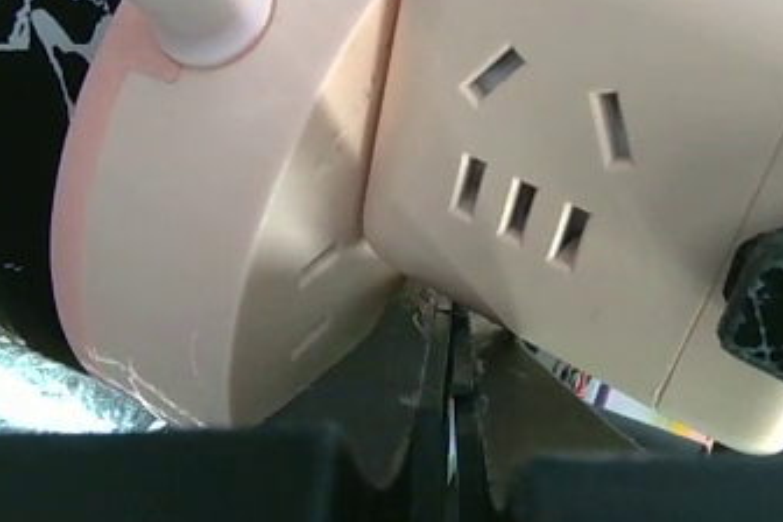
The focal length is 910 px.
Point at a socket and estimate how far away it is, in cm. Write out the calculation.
Pixel: (203, 227)
Opposite edges: (84, 89), (373, 127)
Apparent size = √((373 − 84)² + (127 − 89)²) = 291 px
Physical size ≈ 3.3 cm
Depth = focal length × physical size ÷ apparent size = 910 × 3.3 ÷ 291 = 10.3 cm
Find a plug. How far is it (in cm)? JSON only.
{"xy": [646, 110], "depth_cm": 8.8}
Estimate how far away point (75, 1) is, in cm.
11.7
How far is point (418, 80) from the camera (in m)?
0.10
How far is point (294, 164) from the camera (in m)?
0.10
